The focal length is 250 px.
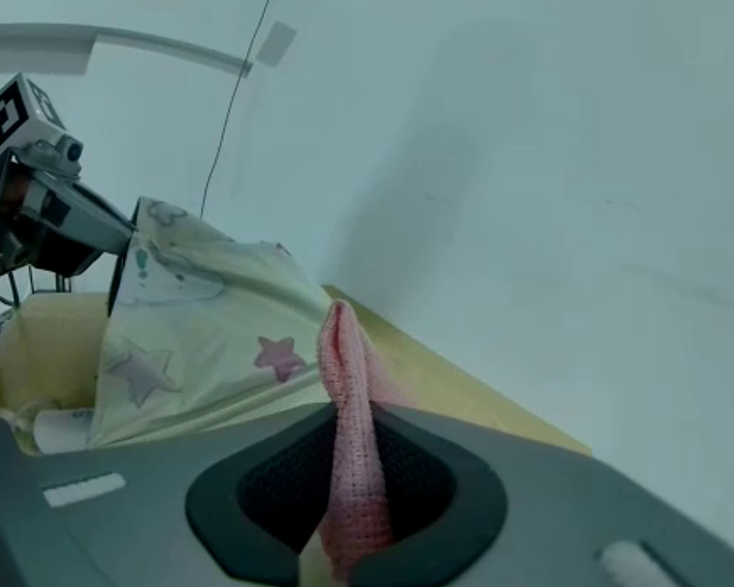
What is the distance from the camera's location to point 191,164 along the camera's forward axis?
861 millimetres

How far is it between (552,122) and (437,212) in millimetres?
223

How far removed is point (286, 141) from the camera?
76.8 centimetres

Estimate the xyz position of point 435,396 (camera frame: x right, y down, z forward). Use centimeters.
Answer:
(9.1, 13.6, 32.1)

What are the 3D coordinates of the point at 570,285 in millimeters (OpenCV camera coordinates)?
(259, -8, 279)

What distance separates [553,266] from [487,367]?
0.175 meters

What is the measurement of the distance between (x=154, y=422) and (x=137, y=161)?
1.154m

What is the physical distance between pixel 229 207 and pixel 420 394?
118.0cm

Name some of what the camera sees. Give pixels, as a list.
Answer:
- cloth (344, 359)
- canopy (207, 323)

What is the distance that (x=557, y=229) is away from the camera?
28.5 centimetres

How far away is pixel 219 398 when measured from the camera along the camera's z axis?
12.5 cm

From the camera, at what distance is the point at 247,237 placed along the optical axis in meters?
1.018

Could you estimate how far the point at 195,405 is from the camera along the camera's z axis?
0.118 metres

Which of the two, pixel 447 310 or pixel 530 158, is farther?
pixel 447 310

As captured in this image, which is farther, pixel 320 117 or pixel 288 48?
pixel 288 48

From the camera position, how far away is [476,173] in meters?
0.357

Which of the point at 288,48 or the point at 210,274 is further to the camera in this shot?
the point at 288,48

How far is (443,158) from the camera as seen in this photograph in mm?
394
